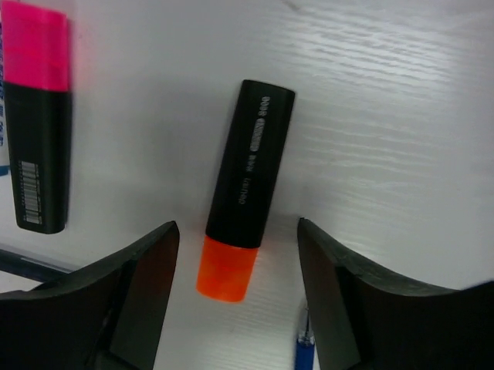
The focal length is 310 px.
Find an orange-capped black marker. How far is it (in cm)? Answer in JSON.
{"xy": [252, 153], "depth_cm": 13.4}
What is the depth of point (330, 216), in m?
0.15
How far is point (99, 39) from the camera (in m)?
0.14
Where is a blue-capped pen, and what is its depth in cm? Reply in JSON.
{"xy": [306, 341], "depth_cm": 16.8}
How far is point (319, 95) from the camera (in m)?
0.14
